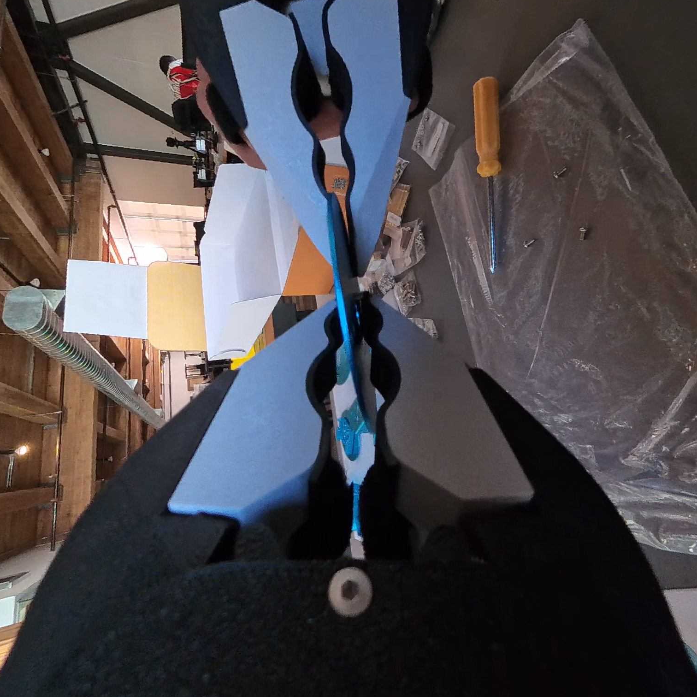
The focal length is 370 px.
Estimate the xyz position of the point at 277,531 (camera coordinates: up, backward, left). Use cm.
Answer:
(-3.3, -6.9, 1.3)

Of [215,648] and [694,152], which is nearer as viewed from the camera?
[215,648]

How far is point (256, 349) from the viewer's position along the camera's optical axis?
4.771ft

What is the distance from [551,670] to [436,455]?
0.112ft

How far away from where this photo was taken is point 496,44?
26.9cm

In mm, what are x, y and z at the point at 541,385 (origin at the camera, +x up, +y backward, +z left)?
(-24, -257, -135)

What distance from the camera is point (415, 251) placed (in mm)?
389

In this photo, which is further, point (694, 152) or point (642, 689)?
point (694, 152)

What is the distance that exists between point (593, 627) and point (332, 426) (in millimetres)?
658

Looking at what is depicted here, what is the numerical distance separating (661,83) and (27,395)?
21.406ft

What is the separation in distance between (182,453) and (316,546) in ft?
1.839

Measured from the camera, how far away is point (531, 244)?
255 millimetres

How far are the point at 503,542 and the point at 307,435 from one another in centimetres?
4.0

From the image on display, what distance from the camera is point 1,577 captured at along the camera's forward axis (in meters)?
3.885

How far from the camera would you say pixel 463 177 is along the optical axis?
0.313 meters

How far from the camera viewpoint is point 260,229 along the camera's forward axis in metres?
0.789

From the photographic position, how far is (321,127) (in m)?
0.184

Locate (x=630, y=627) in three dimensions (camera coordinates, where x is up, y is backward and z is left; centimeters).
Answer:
(-3.7, -5.1, -3.8)

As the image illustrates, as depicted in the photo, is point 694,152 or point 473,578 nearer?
point 473,578

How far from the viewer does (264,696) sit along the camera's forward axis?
0.043 metres

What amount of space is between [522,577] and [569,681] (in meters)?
0.011
